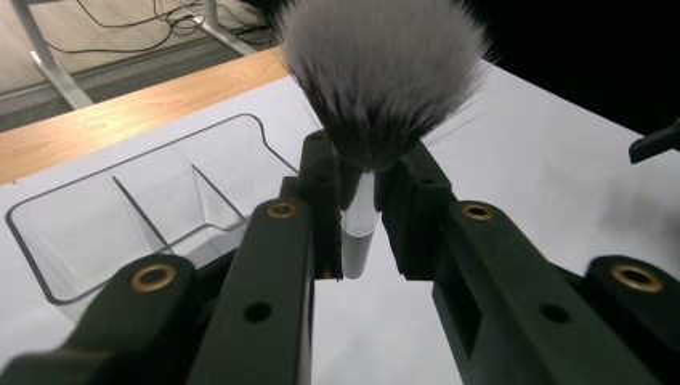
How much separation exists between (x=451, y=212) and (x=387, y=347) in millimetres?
184

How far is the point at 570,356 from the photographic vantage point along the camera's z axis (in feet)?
0.152

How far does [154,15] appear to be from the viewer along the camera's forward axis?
1.947 m

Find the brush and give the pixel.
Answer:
(384, 72)

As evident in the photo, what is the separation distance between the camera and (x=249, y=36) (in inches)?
73.79

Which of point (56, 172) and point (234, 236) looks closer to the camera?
point (234, 236)

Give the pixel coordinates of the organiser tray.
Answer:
(145, 199)

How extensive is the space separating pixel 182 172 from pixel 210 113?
0.622 ft

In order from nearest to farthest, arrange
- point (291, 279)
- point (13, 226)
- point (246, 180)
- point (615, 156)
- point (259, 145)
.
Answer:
point (291, 279) → point (13, 226) → point (259, 145) → point (246, 180) → point (615, 156)

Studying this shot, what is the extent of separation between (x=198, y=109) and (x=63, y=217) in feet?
0.887

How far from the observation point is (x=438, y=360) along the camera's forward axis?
234mm

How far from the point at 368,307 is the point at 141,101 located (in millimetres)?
350

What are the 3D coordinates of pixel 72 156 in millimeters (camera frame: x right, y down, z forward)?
(-260, -35, 336)

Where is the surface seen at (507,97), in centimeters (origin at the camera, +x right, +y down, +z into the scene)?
(23.8, -13.6, 49.3)

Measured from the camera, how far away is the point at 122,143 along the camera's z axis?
1.073 feet

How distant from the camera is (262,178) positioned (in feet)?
0.792

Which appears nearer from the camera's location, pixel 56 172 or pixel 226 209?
pixel 226 209

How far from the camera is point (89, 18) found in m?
1.820

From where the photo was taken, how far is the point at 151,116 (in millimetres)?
392

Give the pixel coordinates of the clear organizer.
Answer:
[121, 209]
